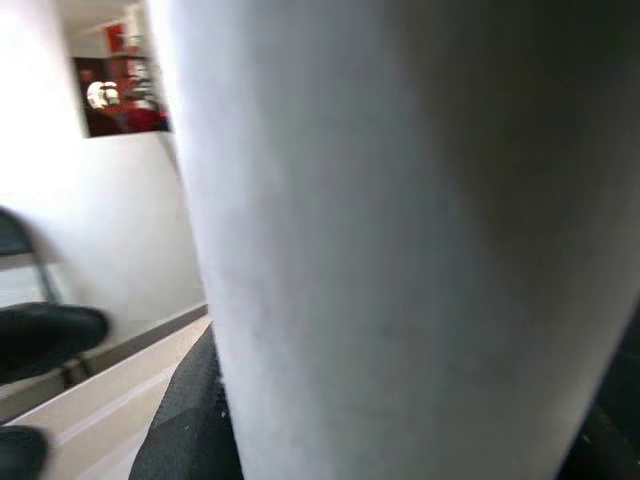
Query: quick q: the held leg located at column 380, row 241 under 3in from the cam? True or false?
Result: true
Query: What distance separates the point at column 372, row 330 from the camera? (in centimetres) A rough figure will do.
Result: 5cm
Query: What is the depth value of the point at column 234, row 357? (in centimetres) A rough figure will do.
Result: 6cm
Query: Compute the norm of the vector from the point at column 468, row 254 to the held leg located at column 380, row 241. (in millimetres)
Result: 11mm
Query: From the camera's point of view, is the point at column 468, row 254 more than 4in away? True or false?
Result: false
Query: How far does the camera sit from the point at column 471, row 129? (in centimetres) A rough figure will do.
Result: 4cm
